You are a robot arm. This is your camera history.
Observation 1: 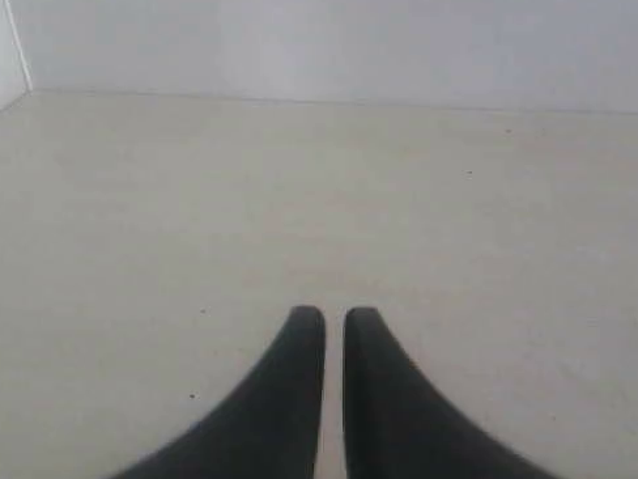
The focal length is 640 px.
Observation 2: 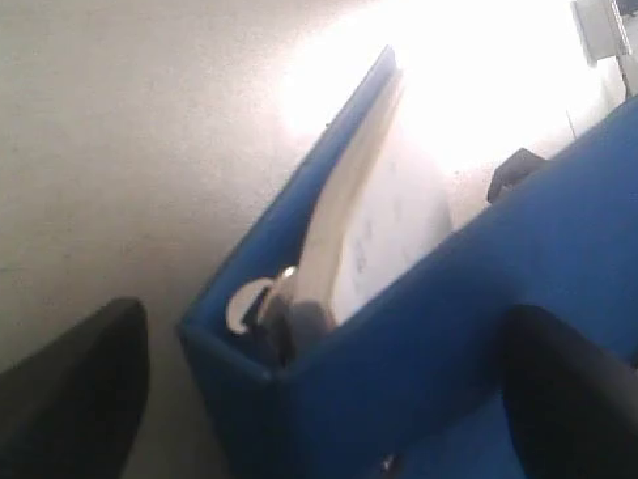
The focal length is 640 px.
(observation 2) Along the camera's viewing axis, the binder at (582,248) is 14 centimeters out.
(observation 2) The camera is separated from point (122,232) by 15 centimeters.
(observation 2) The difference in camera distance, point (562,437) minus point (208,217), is -8 centimeters.
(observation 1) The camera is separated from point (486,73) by 62 centimeters.
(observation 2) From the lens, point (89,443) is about 10 centimeters away.
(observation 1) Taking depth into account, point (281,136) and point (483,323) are 30 centimeters apart.
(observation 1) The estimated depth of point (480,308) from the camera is 40 centimeters.
